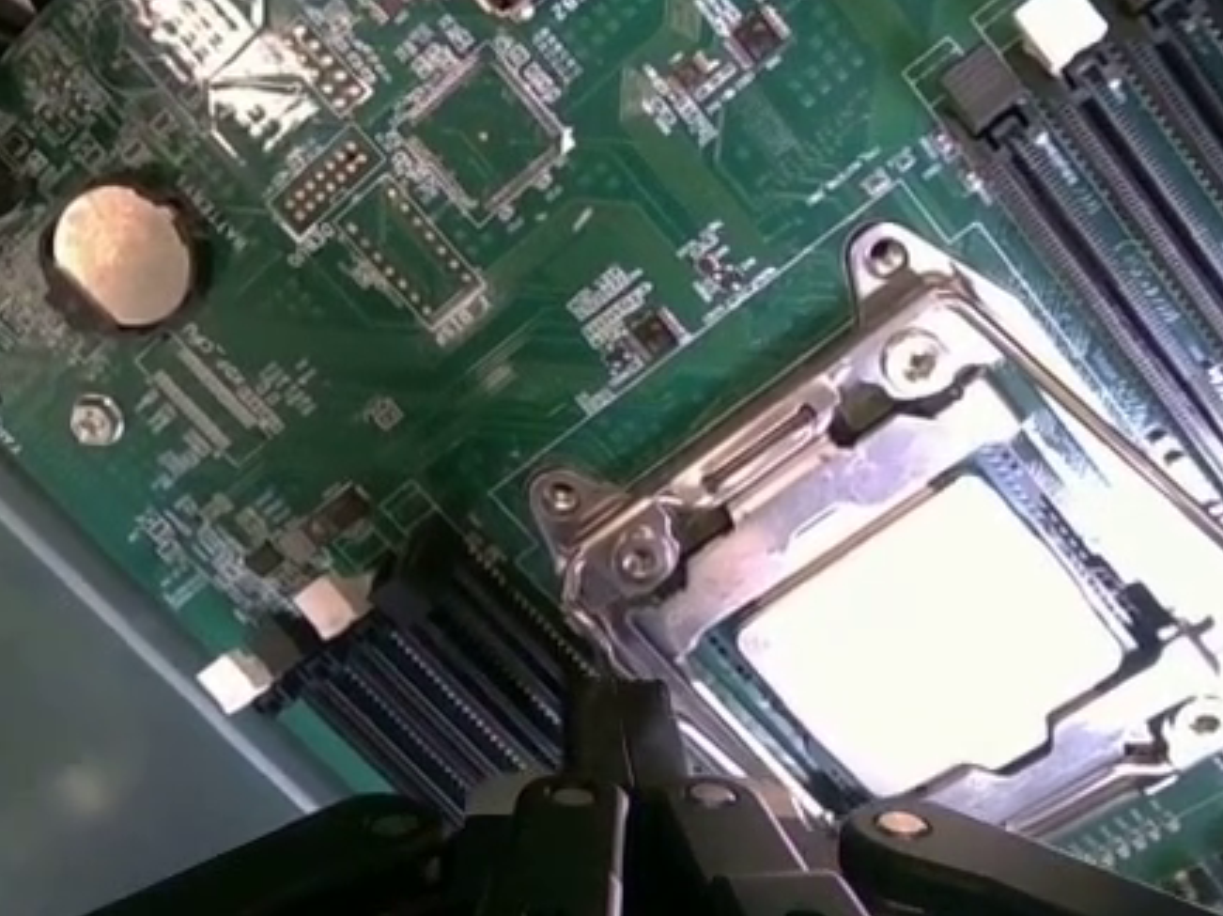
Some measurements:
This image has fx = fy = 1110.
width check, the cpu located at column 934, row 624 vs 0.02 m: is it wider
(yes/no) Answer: yes
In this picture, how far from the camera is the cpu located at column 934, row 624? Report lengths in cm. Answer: Around 15.4 cm.
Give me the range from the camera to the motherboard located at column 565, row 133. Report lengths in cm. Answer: Estimated at 14.5 cm.
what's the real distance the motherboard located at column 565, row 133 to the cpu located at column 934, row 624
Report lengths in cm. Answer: I get 8.5 cm.
